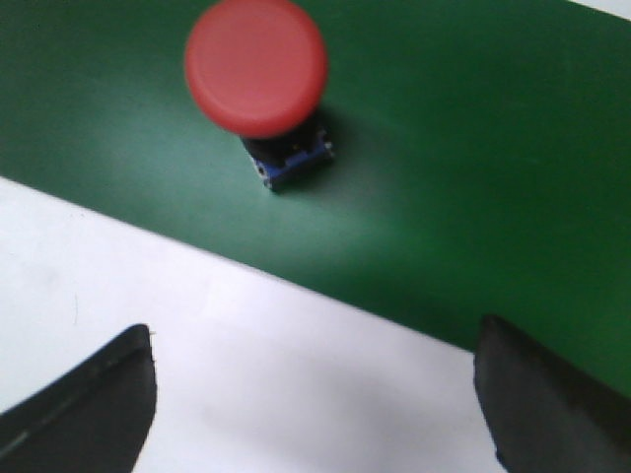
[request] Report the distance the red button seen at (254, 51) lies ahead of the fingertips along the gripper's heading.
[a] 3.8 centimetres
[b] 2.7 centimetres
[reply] [a]
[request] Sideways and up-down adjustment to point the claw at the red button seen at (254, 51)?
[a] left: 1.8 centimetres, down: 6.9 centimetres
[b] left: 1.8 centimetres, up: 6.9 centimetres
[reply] [b]
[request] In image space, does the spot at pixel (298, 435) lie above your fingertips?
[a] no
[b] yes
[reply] [a]
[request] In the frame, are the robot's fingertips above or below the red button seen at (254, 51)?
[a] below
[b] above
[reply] [a]
